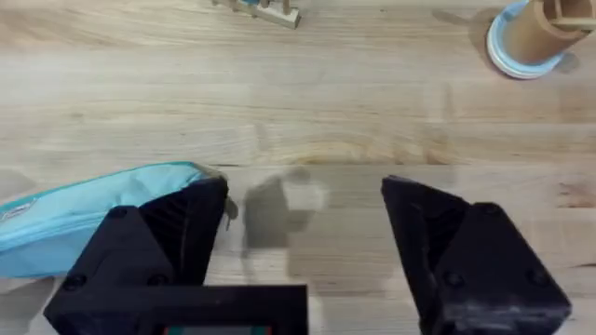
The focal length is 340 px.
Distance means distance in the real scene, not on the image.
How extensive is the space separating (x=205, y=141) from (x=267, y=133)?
0.068 meters

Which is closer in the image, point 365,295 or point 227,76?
point 365,295

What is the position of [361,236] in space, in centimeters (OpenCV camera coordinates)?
(6.2, 7.7, 35.6)

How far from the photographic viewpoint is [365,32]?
0.384 metres

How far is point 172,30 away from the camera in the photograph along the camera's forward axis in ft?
1.271

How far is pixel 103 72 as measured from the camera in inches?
15.04

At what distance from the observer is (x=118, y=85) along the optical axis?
38.0 cm

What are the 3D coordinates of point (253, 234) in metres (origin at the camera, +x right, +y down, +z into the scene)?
(-0.051, 0.075, 0.357)

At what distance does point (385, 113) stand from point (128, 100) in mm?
283

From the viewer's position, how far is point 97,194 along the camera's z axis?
11.78 inches

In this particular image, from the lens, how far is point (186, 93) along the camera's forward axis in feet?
1.239

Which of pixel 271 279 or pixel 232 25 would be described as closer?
pixel 271 279

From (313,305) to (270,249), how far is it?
0.234 feet

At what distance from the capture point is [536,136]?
0.367 meters

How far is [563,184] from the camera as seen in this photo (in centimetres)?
36.0

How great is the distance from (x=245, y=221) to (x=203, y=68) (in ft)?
0.581

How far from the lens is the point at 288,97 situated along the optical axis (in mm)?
376

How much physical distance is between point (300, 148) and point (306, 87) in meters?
0.069

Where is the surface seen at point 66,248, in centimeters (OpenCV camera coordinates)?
(-20.6, 7.5, 29.7)

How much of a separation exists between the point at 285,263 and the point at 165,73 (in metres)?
0.247
